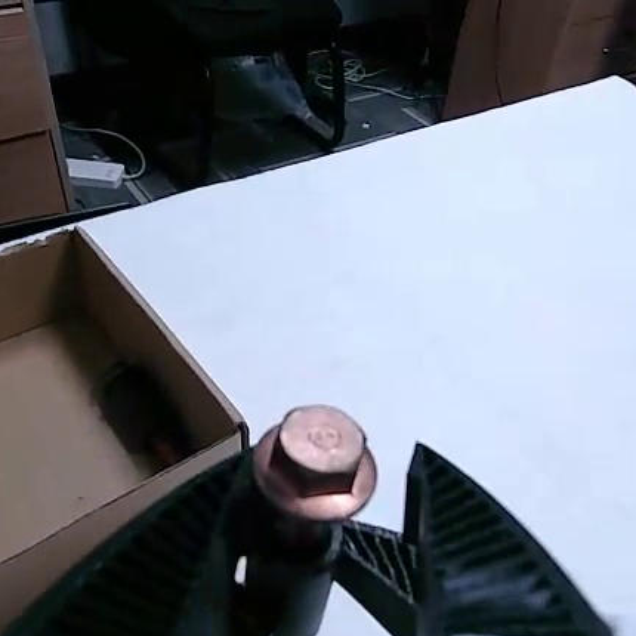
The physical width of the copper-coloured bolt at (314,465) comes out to 19 mm.
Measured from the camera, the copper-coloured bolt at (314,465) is 106 mm away.
